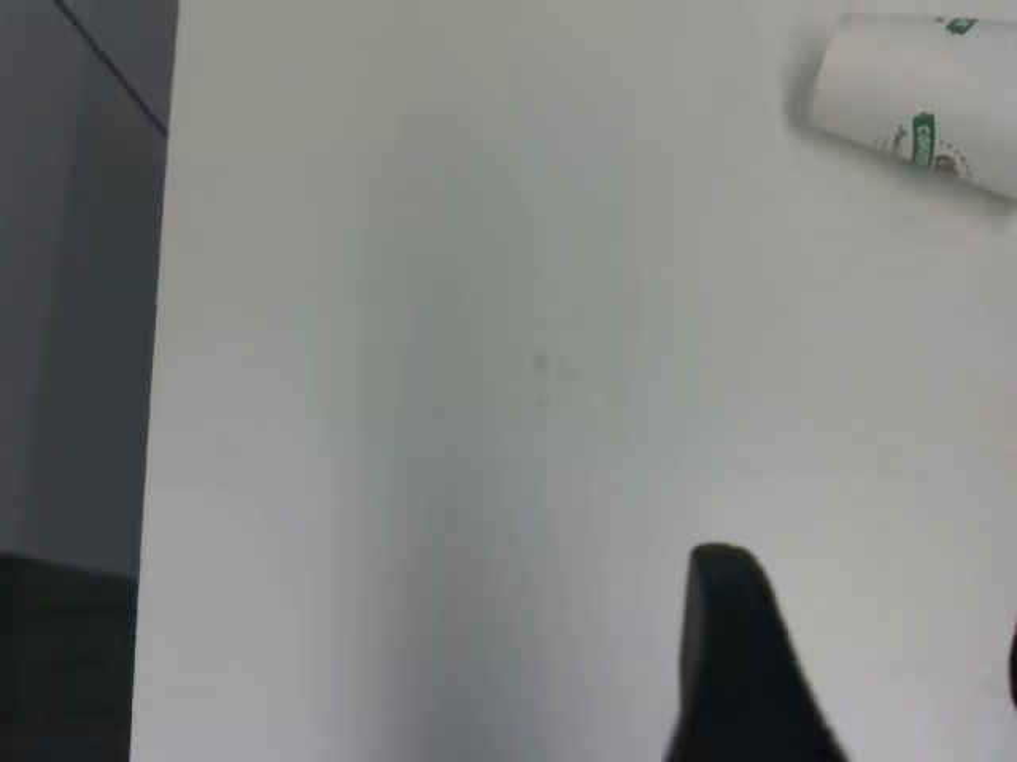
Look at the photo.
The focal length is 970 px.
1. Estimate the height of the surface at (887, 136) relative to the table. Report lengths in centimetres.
3.8cm.
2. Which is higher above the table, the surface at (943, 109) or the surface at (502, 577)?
The surface at (943, 109).
